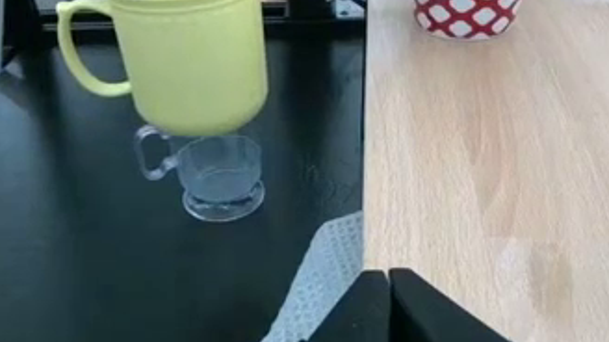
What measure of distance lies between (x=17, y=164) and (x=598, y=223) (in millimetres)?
498

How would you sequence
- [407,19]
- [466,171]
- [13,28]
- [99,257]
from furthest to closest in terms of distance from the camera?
[13,28] → [99,257] → [407,19] → [466,171]

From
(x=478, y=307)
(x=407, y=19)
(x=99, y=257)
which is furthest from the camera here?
(x=99, y=257)

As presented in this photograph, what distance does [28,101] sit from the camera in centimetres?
65.4

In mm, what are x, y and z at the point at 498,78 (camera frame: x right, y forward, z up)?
(110, 333, 52)

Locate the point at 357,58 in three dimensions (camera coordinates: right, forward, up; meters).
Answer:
(0.062, 0.698, 0.130)

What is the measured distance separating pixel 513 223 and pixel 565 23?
0.708ft

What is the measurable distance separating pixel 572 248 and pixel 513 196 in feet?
0.117

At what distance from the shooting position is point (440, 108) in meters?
0.310

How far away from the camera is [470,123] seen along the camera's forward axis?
0.978 ft

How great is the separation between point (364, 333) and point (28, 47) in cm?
80.3

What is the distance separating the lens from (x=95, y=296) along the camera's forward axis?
0.415 metres

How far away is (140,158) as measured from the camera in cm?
54.7

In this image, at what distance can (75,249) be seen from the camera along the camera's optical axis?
0.456 m

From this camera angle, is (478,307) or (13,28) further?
(13,28)

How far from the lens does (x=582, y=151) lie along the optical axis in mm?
275

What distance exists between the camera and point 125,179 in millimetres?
526

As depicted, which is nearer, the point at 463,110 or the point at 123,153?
the point at 463,110

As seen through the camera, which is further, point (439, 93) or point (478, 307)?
point (439, 93)

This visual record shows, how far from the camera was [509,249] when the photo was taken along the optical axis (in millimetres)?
226

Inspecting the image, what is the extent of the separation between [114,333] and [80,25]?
1.730 feet

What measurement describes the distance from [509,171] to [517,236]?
0.043 m

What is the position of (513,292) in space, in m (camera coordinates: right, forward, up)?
(0.075, 0.209, -0.044)
